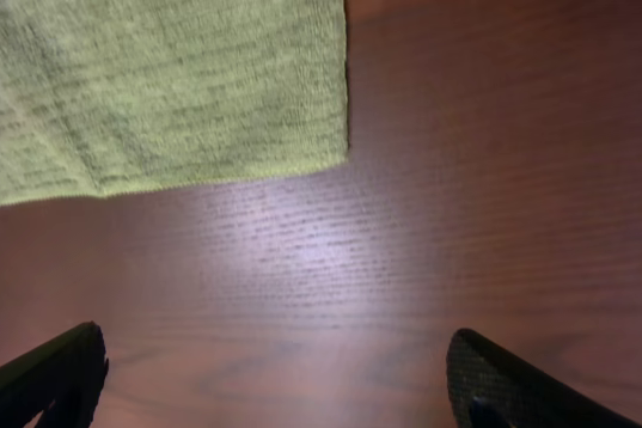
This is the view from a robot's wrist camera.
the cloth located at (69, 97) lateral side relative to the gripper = left
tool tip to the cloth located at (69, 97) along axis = 135 mm
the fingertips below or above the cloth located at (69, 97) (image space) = below
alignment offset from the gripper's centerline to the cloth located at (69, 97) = left by 107 mm, then up by 43 mm
